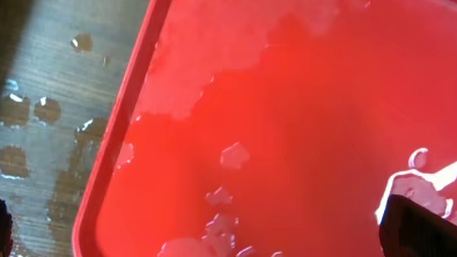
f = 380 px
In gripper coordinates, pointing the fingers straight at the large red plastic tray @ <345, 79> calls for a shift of 114 millimetres to the right and 50 millimetres down.
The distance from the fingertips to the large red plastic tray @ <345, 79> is 225 millimetres.
